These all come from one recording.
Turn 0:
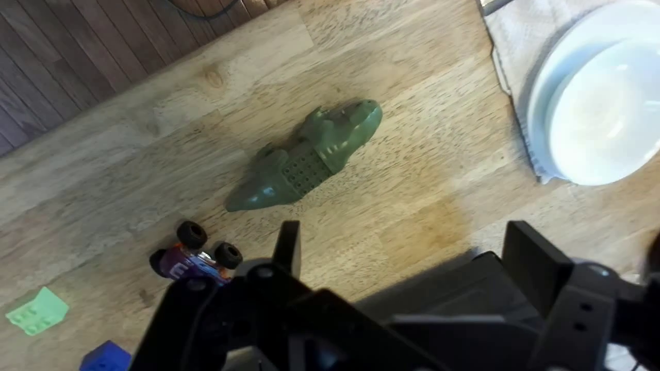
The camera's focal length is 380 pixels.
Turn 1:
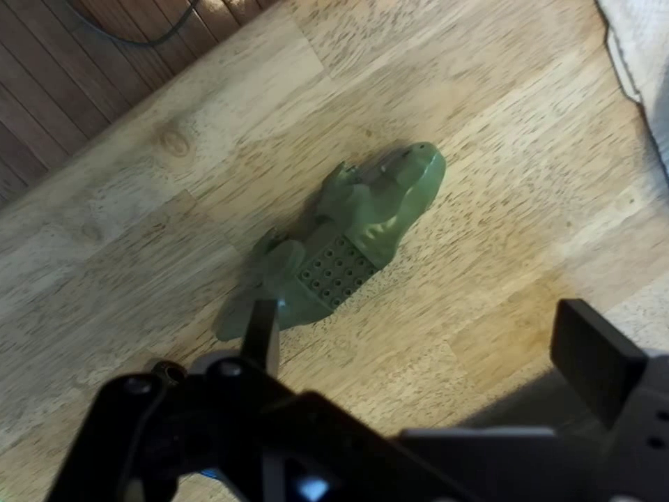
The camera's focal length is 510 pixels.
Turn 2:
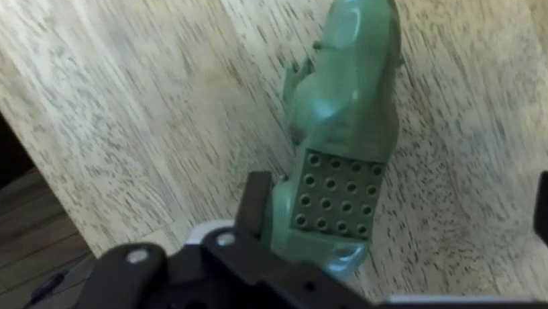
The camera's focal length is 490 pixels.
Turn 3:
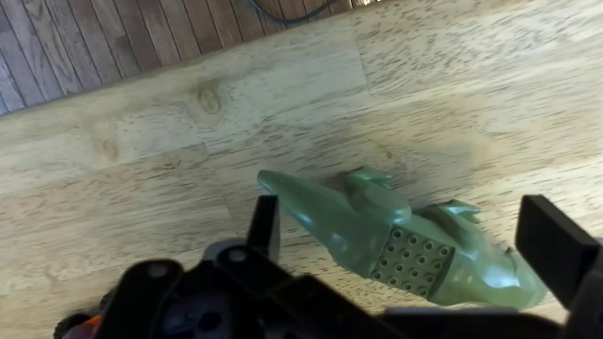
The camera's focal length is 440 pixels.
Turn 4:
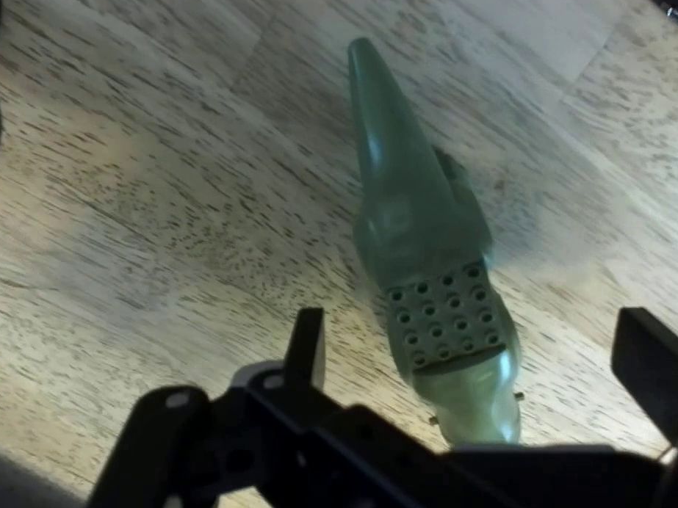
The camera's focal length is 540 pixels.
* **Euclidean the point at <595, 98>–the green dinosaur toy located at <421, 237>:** 9.0 centimeters
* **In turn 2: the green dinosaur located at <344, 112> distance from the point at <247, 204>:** 5.4 centimeters
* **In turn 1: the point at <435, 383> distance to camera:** 37.3 centimeters
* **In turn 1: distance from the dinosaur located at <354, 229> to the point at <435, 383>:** 17.5 centimeters
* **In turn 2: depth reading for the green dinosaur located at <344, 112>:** 16.9 centimeters
